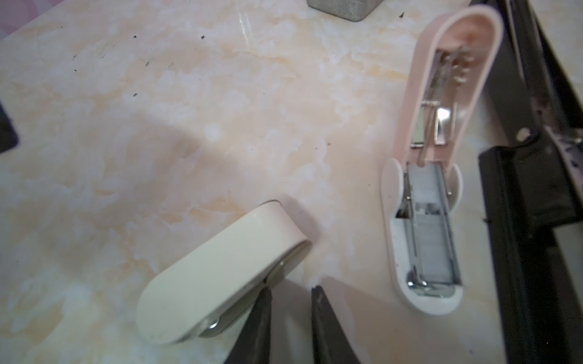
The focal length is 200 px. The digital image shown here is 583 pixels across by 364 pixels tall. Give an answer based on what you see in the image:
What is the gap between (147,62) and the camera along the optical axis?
0.198m

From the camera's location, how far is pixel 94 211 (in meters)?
0.133

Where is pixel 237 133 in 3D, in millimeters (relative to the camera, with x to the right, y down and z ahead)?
(-38, -34, 148)

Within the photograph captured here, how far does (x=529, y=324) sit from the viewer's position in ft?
0.268

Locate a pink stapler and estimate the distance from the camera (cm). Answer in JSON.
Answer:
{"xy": [423, 221], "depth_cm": 9.2}

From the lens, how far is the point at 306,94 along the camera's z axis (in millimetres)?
157

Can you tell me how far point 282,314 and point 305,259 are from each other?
0.026 meters

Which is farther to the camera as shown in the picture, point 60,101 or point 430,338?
point 60,101

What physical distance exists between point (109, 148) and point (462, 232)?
237 millimetres

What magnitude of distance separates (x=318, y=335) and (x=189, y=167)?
0.121 meters

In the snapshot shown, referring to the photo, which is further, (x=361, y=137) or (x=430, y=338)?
(x=361, y=137)

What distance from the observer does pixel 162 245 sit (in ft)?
0.388

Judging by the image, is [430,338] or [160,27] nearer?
[430,338]

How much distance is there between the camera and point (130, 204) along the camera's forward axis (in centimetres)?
13.2

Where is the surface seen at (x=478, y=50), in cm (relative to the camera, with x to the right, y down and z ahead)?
(6.6, -4.3, 7.2)

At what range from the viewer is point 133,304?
0.350ft

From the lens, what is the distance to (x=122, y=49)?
21.3 centimetres

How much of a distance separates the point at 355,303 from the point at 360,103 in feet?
0.396
